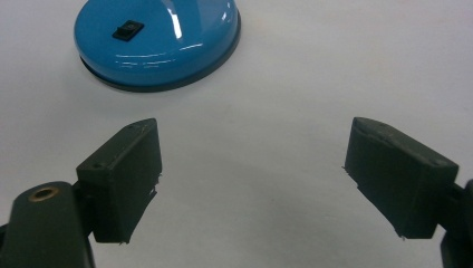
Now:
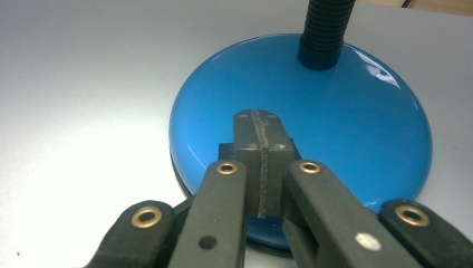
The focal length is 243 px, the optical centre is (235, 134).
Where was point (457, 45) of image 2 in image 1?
out of view
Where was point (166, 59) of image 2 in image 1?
out of view
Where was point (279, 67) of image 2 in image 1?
out of view
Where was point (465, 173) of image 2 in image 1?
[264, 49]
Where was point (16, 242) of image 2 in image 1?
out of view
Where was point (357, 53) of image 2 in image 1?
out of view
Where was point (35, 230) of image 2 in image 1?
out of view
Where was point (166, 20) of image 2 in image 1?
out of view
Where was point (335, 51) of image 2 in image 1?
out of view
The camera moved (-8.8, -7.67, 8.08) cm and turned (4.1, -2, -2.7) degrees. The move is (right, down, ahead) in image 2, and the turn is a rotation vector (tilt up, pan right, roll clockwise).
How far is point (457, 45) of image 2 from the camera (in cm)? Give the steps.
In image 1: out of view, so can't triangulate
Depth by eye ≈ 18.9 cm
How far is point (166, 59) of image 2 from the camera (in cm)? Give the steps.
In image 1: out of view, so can't triangulate
Depth by eye ≈ 19.3 cm
